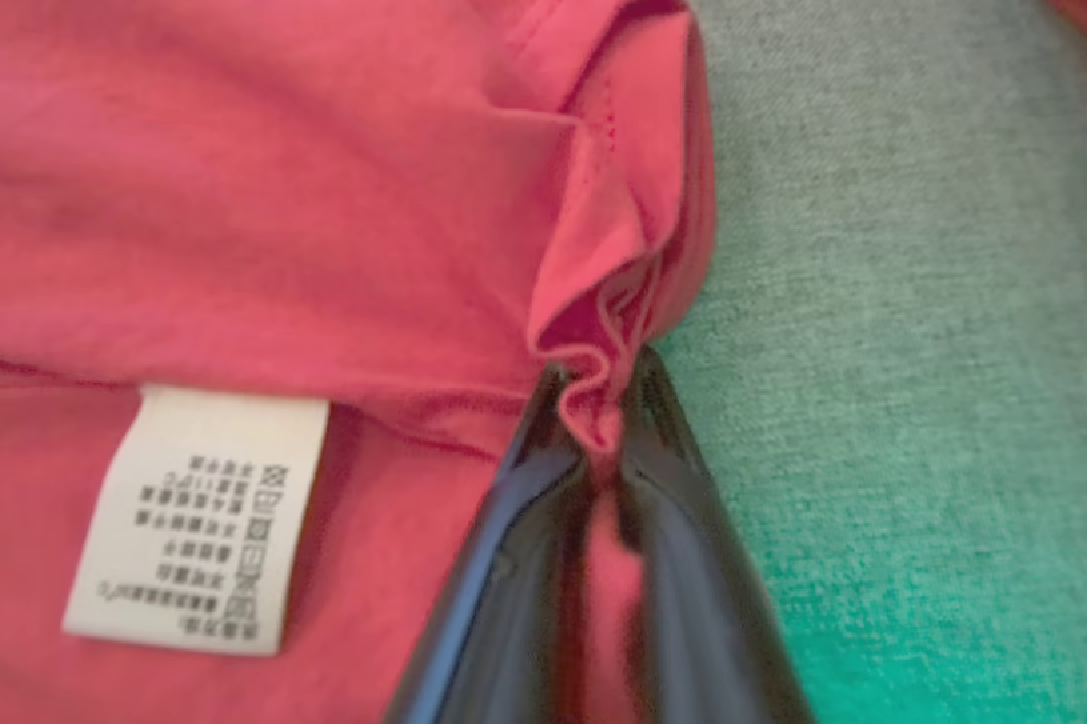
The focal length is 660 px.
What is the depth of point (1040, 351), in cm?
9.6
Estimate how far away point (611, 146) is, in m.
0.096
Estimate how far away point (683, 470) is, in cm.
7.7
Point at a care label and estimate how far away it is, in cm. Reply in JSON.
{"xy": [199, 516], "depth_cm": 8.7}
